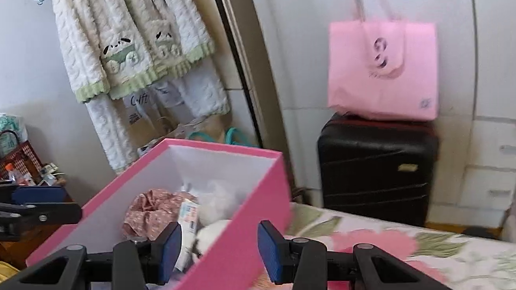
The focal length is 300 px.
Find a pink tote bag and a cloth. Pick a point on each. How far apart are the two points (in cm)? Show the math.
Pink tote bag: at (383, 72), depth ≈ 66.0 cm
Cloth: at (150, 210), depth ≈ 41.6 cm
Offset across the image ≈ 61.4 cm
Depth offset = 66.0 − 41.6 = 24.4 cm
Distance = √(offset across the image² + depth offset²) = √(61.4² + 24.4²) = 66.1 cm
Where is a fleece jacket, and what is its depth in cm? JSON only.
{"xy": [127, 13], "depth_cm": 88.3}
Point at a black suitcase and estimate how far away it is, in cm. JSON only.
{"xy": [375, 167], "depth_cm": 71.7}
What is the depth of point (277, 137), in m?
1.370
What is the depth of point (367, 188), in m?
0.765
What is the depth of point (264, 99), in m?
1.263
